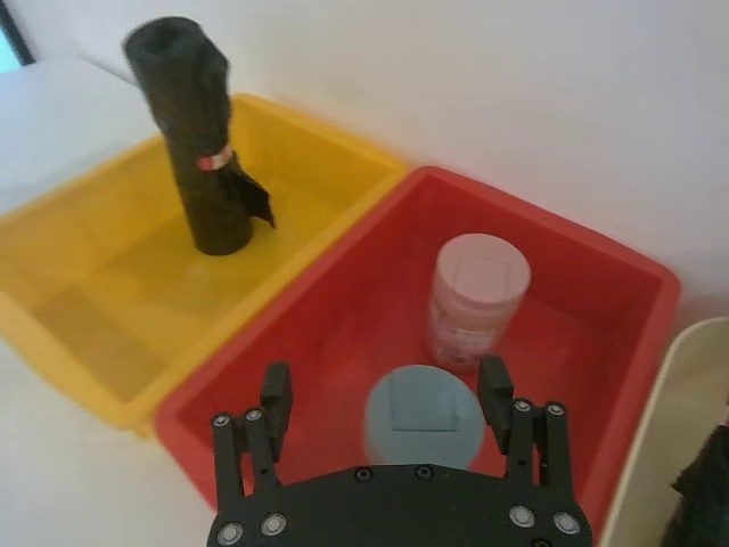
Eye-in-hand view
range offset point [105, 481] behind the grey-lidded jar near [424, 415] = 62 mm
point [486, 198] observed depth = 299 mm
point [384, 286] z distance from camera = 328 mm
point [199, 410] camera depth = 213 mm
point-to-point distance the grey-lidded jar near [424, 415]–point [155, 128] = 431 mm
point [155, 128] depth from viewpoint = 468 mm
distance from camera to point [228, 163] = 297 mm
point [391, 25] to point [486, 198] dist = 127 mm
